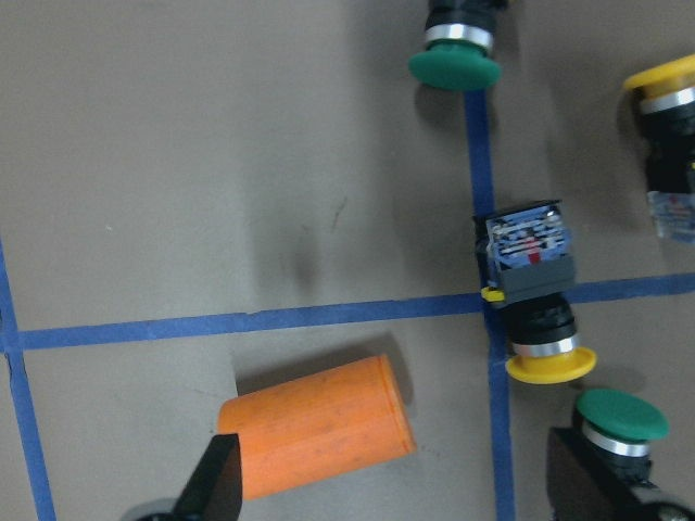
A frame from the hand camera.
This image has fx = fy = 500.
> What depth does the camera see the surface at column 377, row 330 at? Roughly is fine.
Approximately 10 in.
> What's the depth of the surface at column 636, row 174 in this frame? Roughly is fine.
Approximately 9 in.
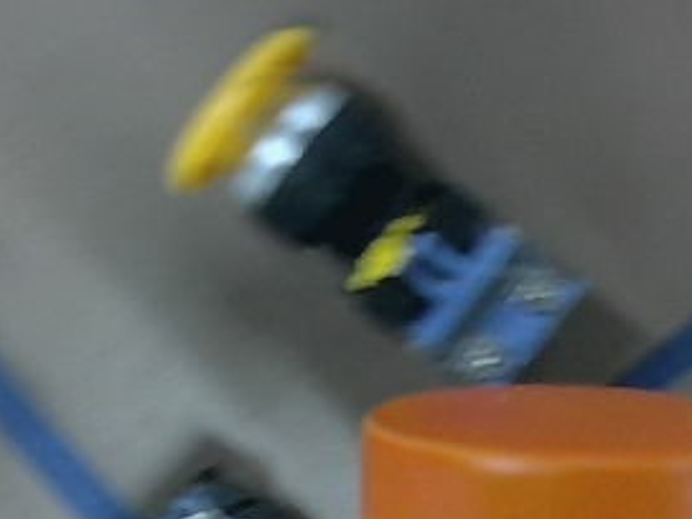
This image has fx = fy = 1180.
> What depth does the camera see the surface at column 431, row 321 at? Roughly is fine.
Approximately 9 in.
> What's the depth of the surface at column 118, row 362 in this frame? Roughly is fine.
Approximately 10 in.
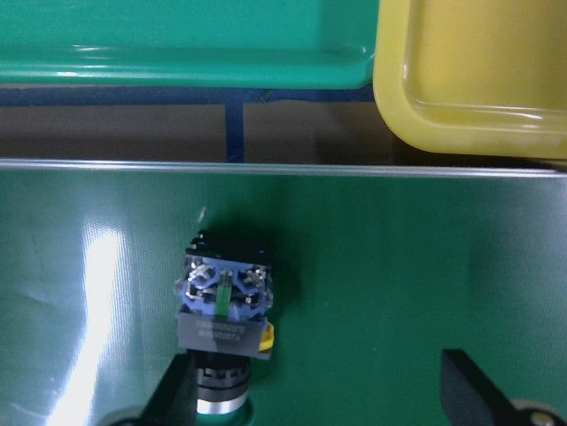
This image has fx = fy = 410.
> What depth does the camera see the surface at column 384, row 350 at? Roughly is fine.
Approximately 7 in.
> What's the depth of the surface at column 291, row 160 in this frame? Roughly is fine.
Approximately 9 in.
